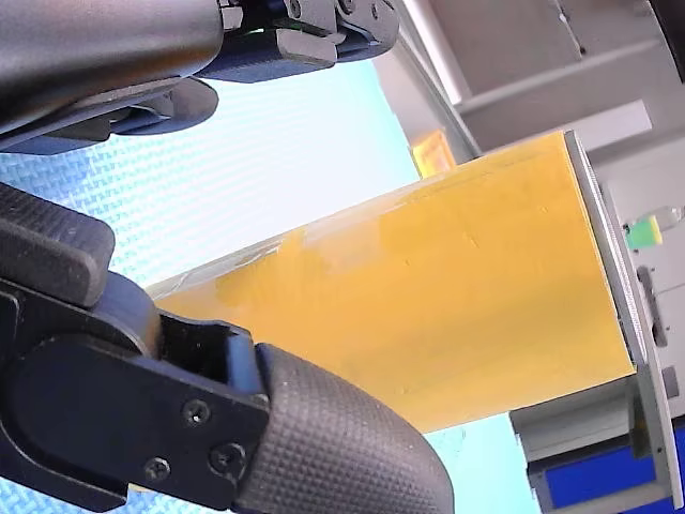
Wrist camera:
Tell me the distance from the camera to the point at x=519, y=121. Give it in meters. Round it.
2.3 metres

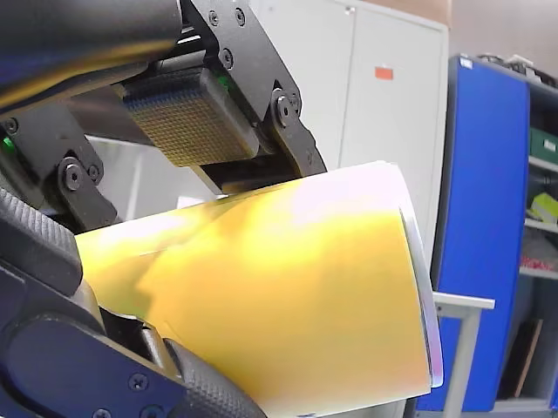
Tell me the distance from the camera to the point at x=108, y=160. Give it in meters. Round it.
2.4 metres

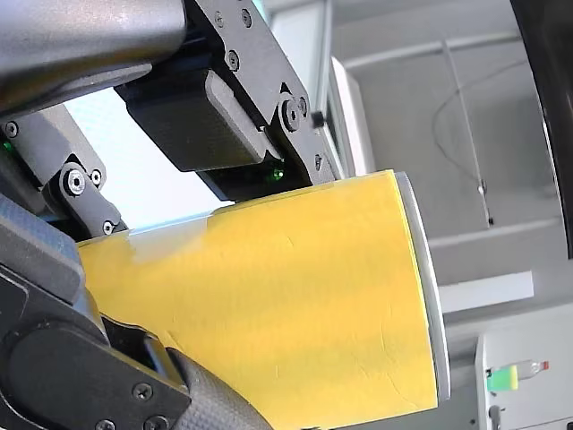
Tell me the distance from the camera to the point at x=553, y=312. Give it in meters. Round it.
2.0 metres

